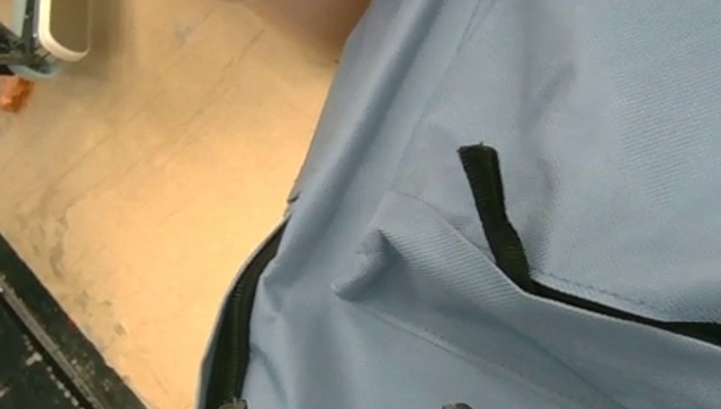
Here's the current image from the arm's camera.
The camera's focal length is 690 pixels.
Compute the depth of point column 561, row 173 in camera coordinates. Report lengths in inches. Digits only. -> 7.3
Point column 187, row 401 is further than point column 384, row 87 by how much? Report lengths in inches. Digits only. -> 4.2
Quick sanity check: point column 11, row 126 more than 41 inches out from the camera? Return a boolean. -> False
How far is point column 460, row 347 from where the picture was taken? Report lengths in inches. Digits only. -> 9.4
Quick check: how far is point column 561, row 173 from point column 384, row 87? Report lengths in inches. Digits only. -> 3.8
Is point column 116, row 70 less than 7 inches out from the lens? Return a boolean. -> False
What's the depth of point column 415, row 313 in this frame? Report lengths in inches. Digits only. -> 9.6
